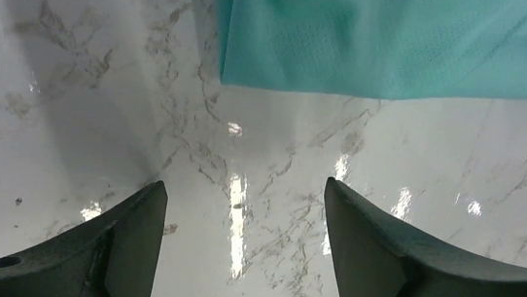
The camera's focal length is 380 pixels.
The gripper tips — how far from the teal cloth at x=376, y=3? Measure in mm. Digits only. 81
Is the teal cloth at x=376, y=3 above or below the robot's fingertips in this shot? above
